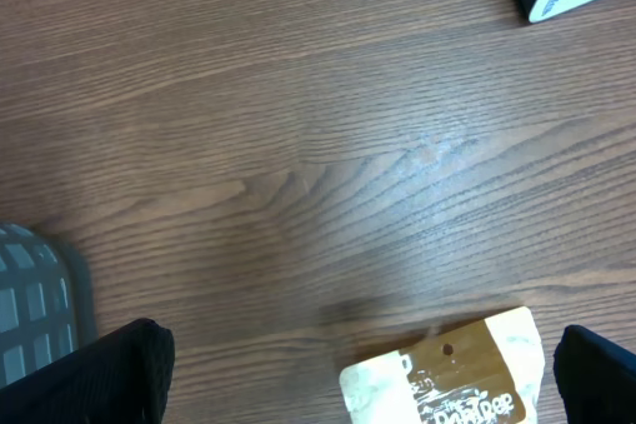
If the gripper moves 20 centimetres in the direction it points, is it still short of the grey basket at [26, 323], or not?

No.

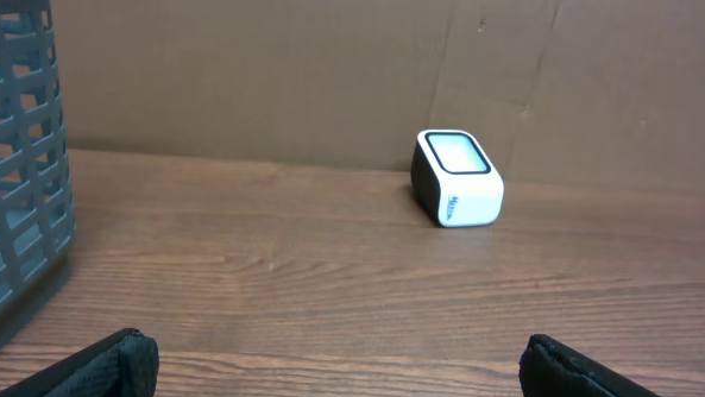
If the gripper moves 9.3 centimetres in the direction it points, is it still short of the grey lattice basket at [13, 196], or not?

Yes.

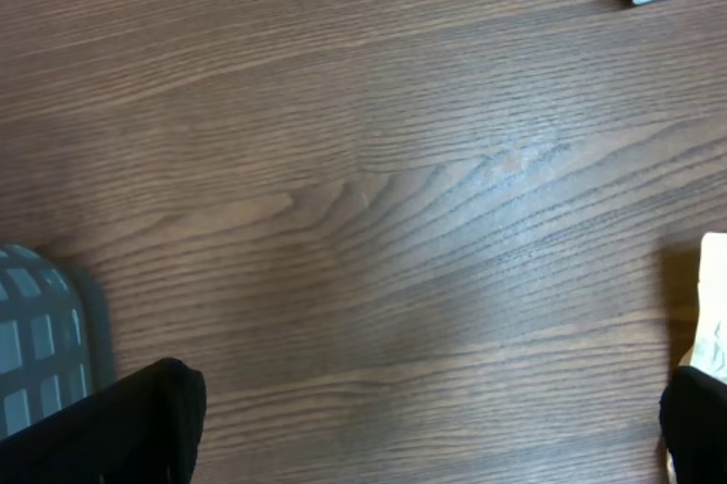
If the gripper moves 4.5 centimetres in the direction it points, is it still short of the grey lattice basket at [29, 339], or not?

Yes.

